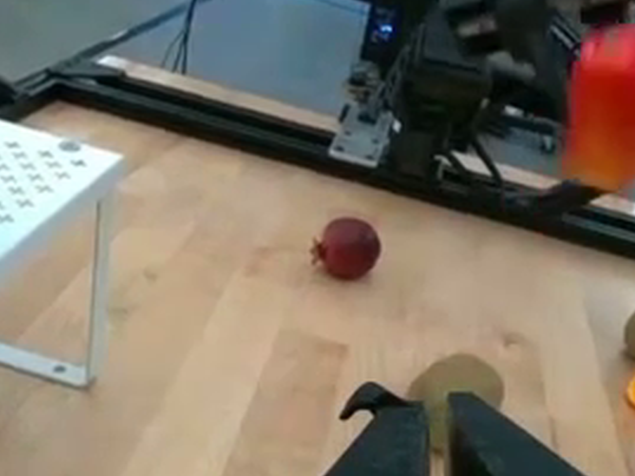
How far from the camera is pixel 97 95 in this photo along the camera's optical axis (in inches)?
31.15

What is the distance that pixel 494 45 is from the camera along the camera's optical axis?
46.7 centimetres

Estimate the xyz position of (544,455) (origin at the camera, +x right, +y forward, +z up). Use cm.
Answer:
(2.5, 8.1, -2.4)

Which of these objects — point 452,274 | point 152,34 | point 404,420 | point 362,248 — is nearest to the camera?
point 404,420

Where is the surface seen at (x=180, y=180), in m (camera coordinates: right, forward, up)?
(-0.120, 0.689, 0.050)

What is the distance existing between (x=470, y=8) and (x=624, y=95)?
0.125 metres

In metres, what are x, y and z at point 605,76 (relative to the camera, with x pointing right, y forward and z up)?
(0.137, 0.360, 0.076)

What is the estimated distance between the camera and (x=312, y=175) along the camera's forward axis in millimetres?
765

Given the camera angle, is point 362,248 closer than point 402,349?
No

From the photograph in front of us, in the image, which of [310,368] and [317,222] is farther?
[317,222]

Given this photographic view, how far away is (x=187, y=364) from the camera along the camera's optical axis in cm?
46.5

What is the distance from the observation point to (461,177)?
78.6cm

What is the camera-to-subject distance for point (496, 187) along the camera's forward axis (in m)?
0.779

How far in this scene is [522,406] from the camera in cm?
49.7

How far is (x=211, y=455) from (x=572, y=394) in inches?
10.36

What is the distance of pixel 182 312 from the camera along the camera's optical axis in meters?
0.512

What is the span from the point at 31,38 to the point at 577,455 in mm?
3578

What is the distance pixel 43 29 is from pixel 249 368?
3.669 meters

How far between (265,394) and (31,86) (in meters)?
0.453

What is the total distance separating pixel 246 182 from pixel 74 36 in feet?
10.959

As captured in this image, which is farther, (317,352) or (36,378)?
(317,352)

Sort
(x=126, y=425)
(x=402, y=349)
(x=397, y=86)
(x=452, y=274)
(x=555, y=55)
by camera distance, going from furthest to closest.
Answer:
(x=397, y=86) → (x=452, y=274) → (x=402, y=349) → (x=555, y=55) → (x=126, y=425)

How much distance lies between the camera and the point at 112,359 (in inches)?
17.91
